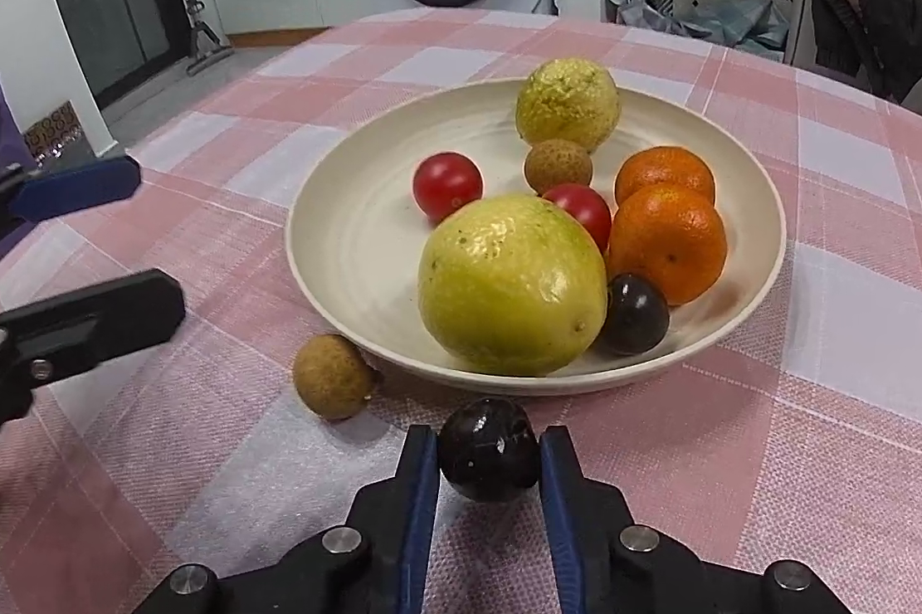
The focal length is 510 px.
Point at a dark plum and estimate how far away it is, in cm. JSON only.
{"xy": [487, 460], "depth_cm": 11.9}
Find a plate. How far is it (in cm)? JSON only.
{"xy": [329, 277], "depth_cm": 19.2}
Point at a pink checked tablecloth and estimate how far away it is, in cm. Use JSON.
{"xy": [877, 410], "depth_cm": 14.2}
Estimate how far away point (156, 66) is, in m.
1.888
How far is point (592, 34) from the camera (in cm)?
39.6
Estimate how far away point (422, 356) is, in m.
0.167
